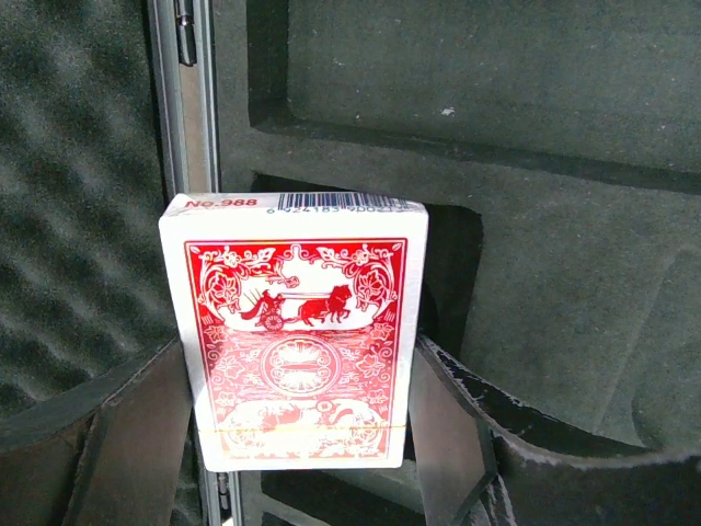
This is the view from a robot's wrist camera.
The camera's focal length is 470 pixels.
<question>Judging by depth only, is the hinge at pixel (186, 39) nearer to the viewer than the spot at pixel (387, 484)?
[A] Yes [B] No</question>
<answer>A</answer>
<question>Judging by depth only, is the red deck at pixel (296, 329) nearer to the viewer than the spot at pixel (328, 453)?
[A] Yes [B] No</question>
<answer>A</answer>
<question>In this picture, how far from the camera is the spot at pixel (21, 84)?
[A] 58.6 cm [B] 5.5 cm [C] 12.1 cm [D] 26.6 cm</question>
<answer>C</answer>
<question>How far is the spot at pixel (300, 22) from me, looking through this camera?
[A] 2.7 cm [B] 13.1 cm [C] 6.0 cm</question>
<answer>B</answer>
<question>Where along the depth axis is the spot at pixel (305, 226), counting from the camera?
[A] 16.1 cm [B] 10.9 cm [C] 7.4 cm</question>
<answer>B</answer>
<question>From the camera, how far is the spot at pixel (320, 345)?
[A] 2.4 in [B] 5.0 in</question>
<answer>B</answer>
